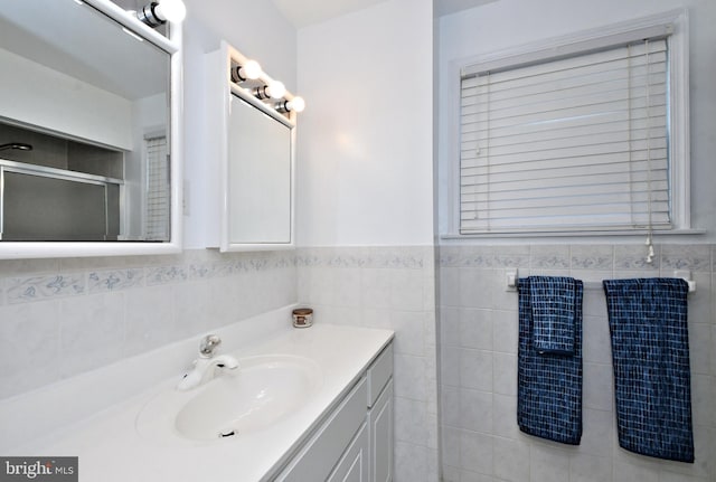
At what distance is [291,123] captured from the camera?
154 centimetres

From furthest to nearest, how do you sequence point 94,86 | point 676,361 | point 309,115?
point 309,115 > point 676,361 > point 94,86

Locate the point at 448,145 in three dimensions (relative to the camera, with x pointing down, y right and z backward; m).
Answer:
(-0.51, 0.49, -1.64)

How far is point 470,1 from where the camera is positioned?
5.15 ft

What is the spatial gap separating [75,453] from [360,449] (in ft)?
2.68

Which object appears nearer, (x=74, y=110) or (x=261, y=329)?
(x=74, y=110)

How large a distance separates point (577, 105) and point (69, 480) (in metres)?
2.09

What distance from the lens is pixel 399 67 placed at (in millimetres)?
1526

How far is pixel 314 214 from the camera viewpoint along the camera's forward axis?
5.56 ft

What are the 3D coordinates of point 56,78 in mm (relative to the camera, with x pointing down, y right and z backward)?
(-384, -714, -723)

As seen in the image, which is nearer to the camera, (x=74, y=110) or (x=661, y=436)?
(x=74, y=110)

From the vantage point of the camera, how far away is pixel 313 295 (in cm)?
169

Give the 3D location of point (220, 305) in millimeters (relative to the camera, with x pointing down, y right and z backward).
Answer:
(253, -534, -1190)

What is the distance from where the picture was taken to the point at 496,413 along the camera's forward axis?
1544 millimetres

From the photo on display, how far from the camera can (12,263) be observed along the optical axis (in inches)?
26.3

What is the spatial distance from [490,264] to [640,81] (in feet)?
3.37

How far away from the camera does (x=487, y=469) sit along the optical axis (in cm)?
155

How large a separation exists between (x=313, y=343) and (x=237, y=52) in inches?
48.6

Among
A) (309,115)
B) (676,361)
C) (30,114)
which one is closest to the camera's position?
(30,114)

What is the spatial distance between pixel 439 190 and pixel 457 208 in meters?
0.14

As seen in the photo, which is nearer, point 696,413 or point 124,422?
point 124,422

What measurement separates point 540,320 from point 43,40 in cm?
189

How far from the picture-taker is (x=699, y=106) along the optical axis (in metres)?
1.26
